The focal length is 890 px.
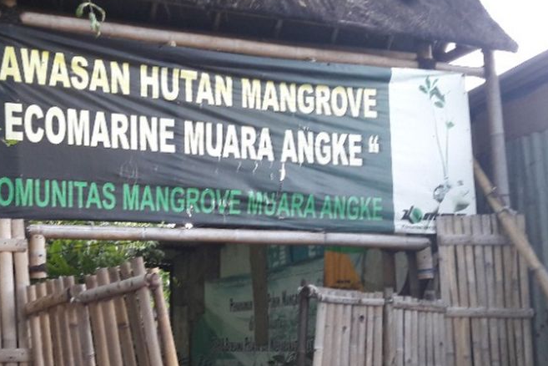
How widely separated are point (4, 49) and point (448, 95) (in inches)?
139

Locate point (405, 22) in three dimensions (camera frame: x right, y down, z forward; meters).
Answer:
(1.03, -1.25, 7.13)

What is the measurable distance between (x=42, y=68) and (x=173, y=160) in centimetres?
105

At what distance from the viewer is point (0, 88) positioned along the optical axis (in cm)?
558

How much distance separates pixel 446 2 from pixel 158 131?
9.18 feet

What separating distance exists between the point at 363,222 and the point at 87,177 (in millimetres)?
2150

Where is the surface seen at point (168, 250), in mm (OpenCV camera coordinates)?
(-1314, 839, 11095)

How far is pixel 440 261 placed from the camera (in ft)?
22.4

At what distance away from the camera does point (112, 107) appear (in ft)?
19.4

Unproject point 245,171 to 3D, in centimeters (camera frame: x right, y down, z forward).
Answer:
(-20, -8, 634)

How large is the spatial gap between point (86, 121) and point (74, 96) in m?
0.18

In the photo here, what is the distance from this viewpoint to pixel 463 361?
672cm

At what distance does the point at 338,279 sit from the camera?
26.7ft

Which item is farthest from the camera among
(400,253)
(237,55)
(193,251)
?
(193,251)

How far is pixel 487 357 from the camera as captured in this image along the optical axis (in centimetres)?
685

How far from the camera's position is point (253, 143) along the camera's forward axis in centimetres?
641

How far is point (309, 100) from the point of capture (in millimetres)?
6732

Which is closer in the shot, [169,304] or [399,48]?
[399,48]

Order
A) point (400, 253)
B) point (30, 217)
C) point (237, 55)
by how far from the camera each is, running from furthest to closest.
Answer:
1. point (400, 253)
2. point (237, 55)
3. point (30, 217)

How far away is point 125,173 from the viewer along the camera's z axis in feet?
19.2

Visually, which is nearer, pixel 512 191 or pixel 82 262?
pixel 512 191

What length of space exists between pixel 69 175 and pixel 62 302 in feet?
3.55

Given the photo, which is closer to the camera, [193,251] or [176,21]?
[176,21]
